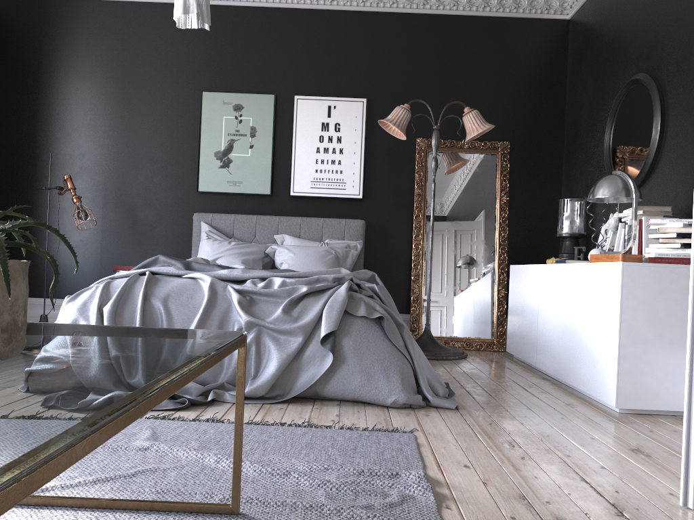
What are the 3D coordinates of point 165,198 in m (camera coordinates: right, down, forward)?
(-1.93, -0.78, 6.39)

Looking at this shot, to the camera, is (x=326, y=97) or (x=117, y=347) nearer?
(x=117, y=347)

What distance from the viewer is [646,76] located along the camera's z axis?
4.54 m

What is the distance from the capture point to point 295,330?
3.48 m

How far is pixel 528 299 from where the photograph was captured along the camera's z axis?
5184 mm

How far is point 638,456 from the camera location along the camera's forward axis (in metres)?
2.66

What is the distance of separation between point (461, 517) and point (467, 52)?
551 cm

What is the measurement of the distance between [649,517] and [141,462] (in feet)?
5.90

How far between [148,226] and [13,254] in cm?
147

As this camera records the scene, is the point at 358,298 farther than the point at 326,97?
No

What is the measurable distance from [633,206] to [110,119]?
520 centimetres

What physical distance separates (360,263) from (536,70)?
277 centimetres

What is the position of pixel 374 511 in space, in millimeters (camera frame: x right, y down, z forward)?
(85, 744, 1865)

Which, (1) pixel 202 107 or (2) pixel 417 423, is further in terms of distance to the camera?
(1) pixel 202 107

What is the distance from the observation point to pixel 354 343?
3.51 meters

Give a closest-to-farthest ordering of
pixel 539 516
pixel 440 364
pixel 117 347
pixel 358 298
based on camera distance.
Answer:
pixel 117 347 → pixel 539 516 → pixel 358 298 → pixel 440 364

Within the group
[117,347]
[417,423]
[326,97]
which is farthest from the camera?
[326,97]

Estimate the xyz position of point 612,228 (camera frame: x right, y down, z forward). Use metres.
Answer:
(1.93, -0.32, 4.37)

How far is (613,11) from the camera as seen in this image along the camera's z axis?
5264mm

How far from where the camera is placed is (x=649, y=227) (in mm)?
3822

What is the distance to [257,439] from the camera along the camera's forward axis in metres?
2.63

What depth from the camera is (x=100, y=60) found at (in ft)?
20.9

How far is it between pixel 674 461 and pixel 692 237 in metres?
1.11
